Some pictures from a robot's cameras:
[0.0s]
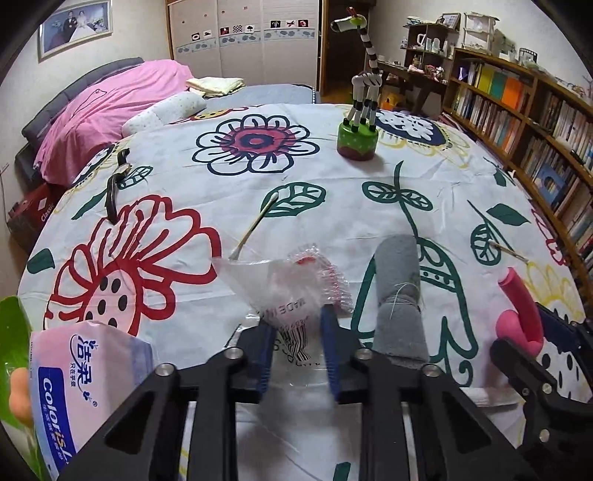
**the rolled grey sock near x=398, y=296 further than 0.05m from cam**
yes

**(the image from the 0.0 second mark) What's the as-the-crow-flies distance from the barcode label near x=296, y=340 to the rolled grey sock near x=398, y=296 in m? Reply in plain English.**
The straight-line distance between the barcode label near x=296, y=340 and the rolled grey sock near x=398, y=296 is 0.060m.

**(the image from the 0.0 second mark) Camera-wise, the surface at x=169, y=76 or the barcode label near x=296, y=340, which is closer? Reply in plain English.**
Looking at the surface at x=169, y=76 and the barcode label near x=296, y=340, the camera sits closer to the barcode label near x=296, y=340.

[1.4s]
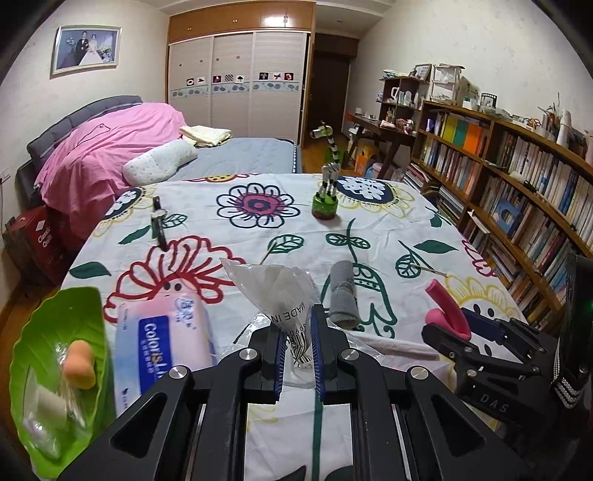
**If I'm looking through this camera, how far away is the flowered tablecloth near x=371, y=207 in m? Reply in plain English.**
The flowered tablecloth near x=371, y=207 appears at a camera distance of 0.444m.

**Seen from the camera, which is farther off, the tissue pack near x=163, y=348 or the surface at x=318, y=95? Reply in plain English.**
Depth comparison of the tissue pack near x=163, y=348 and the surface at x=318, y=95: the farther is the surface at x=318, y=95.

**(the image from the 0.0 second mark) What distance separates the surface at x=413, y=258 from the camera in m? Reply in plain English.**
Judging by eye, the surface at x=413, y=258 is 0.130m from the camera.

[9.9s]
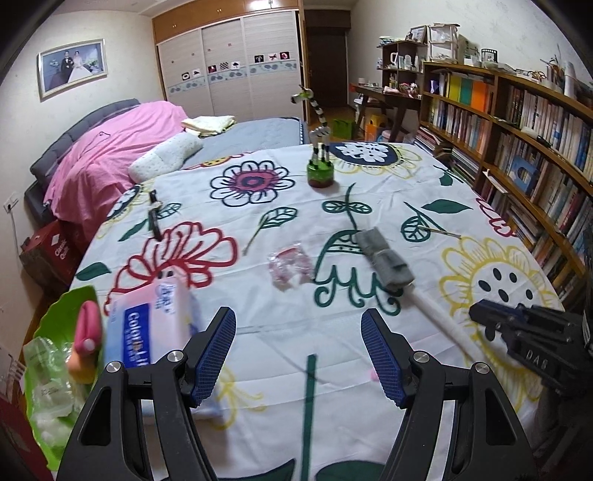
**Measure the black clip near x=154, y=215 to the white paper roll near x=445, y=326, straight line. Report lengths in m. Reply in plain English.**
Going straight from the black clip near x=154, y=215 to the white paper roll near x=445, y=326 covers 0.427m.

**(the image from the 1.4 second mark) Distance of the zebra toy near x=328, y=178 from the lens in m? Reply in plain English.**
The zebra toy near x=328, y=178 lies at roughly 0.358m from the camera.

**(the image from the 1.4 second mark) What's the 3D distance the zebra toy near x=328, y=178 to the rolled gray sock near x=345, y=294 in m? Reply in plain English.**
Straight-line distance, the zebra toy near x=328, y=178 to the rolled gray sock near x=345, y=294: 0.202m.

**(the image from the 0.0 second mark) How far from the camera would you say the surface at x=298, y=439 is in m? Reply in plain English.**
The image puts the surface at x=298, y=439 at a depth of 0.088m.

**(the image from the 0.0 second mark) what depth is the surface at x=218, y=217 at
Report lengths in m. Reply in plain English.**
Looking through the camera, the surface at x=218, y=217 is about 0.172m away.

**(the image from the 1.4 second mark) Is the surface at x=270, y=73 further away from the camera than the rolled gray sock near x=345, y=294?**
yes

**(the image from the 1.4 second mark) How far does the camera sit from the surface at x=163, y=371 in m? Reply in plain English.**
The camera sees the surface at x=163, y=371 at a depth of 0.132m.

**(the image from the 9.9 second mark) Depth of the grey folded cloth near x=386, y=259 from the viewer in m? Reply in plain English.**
The distance from the camera to the grey folded cloth near x=386, y=259 is 0.225m.

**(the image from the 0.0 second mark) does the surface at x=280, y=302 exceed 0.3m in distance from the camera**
no

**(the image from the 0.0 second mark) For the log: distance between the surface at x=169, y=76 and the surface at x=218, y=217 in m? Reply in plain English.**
Between the surface at x=169, y=76 and the surface at x=218, y=217, the distance is 2.243m.

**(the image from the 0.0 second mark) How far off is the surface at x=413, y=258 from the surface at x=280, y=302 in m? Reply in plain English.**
The surface at x=413, y=258 lies at a distance from the surface at x=280, y=302 of about 0.086m.

